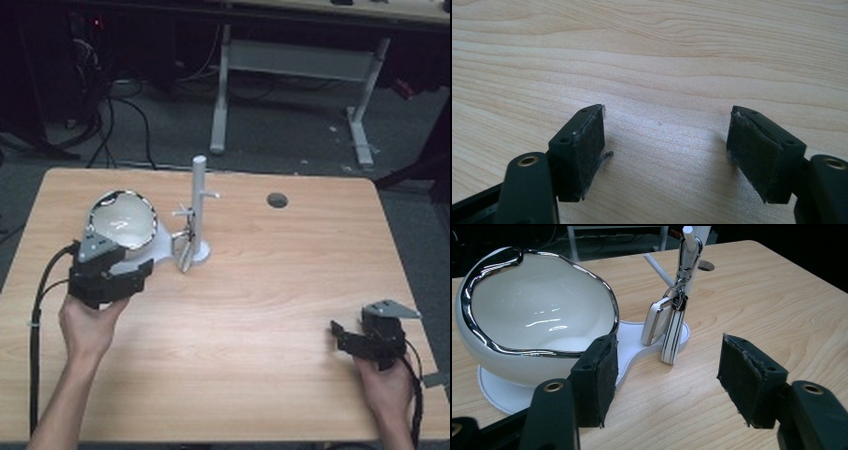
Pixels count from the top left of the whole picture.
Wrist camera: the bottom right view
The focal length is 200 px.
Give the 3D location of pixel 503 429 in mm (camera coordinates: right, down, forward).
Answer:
(-45, 27, 61)

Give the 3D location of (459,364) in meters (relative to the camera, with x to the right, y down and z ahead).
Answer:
(-0.220, 0.030, 0.232)

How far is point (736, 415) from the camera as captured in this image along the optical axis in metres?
0.229

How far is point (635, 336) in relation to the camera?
273 mm

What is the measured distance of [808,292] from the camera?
427mm

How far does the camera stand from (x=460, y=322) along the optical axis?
14.5cm

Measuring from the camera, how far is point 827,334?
342mm

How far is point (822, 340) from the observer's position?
1.087 ft

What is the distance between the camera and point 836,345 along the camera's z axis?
0.326 metres

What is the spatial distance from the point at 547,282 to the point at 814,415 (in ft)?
0.807

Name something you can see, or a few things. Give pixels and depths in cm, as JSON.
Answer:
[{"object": "white bowl", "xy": [536, 319], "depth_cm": 22.9}]

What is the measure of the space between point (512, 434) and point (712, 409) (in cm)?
20.9

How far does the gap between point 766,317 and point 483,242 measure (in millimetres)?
1868

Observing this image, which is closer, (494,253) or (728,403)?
(494,253)

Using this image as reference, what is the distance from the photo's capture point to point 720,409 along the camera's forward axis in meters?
0.232

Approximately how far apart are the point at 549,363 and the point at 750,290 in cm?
39.4

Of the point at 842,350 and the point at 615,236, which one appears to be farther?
the point at 615,236

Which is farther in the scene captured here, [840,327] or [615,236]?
[615,236]
